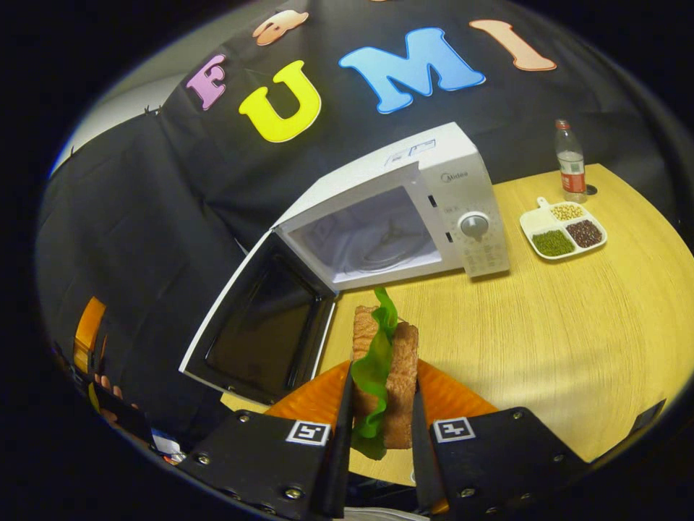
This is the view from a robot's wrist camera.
the surface at (332, 274) camera depth (millimeters): 529
the surface at (335, 154) camera depth (millimeters): 657
the surface at (356, 280) camera depth (millimeters): 502
the surface at (350, 341) camera depth (millimeters): 429
the surface at (457, 242) camera depth (millimeters): 317
the surface at (490, 291) camera depth (millimeters): 327
Euclidean distance the surface at (335, 154) to the surface at (457, 242) (millimeters): 527
camera range to the surface at (222, 358) (millimeters): 277
